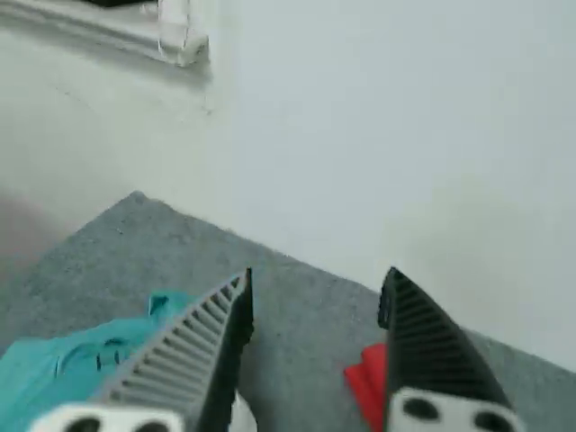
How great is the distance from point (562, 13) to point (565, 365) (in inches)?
16.68

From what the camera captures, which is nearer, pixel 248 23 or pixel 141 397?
pixel 141 397

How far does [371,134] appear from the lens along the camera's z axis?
454mm

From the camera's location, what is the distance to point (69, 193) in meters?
0.746

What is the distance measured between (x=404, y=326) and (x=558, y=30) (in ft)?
1.155

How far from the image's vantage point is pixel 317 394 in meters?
0.444

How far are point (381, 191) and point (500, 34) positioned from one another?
19.8 centimetres

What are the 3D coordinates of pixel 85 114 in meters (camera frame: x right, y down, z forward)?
(-0.292, -0.149, 0.618)

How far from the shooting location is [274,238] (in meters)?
0.591

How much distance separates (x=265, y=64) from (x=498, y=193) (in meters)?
0.288

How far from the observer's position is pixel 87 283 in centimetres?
49.1

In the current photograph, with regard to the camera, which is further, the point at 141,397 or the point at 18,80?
the point at 18,80

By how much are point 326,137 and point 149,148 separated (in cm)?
27.7

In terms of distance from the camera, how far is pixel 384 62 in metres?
0.407

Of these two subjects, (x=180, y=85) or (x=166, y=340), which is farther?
(x=180, y=85)

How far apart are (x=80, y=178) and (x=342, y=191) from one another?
18.34 inches

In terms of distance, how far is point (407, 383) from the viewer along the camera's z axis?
8.1cm

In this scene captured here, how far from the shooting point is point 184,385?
8.2 centimetres

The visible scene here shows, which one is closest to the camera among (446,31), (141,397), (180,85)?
(141,397)

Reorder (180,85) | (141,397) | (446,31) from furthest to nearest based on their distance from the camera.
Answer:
(180,85), (446,31), (141,397)

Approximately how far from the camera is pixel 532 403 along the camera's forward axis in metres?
0.472

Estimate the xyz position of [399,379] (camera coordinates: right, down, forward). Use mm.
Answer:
(24, 33, 82)

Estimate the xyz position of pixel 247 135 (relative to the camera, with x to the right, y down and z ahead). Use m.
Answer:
(-0.041, -0.101, 0.526)
